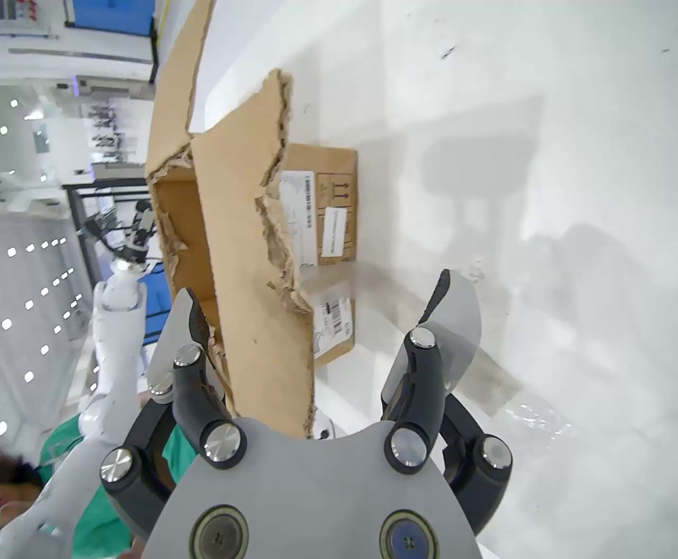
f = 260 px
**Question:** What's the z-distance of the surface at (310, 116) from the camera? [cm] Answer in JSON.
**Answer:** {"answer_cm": 30.4}

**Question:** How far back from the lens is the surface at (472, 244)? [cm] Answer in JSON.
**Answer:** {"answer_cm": 19.2}

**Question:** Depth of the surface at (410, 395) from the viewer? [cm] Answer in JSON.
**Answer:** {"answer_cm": 7.2}

